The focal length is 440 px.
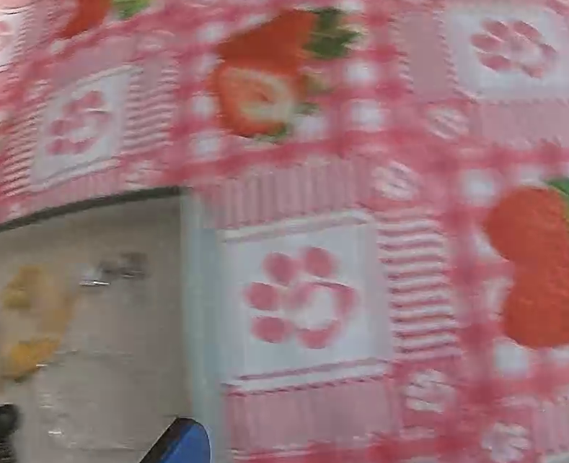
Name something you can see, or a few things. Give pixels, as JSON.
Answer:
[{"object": "tray", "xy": [201, 307]}]

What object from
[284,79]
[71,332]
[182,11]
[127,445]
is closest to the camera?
[127,445]

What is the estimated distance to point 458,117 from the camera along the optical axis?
0.197 meters

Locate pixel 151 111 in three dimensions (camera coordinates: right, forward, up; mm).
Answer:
(-76, 235, 67)

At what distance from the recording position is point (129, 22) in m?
0.265

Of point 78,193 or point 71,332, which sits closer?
point 71,332

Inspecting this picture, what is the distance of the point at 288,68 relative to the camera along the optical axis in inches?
8.81

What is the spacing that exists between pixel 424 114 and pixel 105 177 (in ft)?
0.551

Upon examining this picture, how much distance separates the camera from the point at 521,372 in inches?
6.24

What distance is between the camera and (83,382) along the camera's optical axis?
0.630 feet

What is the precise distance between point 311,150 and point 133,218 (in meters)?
0.088

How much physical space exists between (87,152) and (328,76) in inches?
5.51

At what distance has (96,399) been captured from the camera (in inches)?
7.40

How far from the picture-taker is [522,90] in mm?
195

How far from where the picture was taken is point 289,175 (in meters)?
0.205

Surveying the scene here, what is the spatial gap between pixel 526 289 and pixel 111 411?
0.196m

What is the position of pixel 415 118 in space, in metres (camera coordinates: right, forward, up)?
(0.060, 0.201, 0.055)

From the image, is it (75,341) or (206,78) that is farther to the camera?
(206,78)
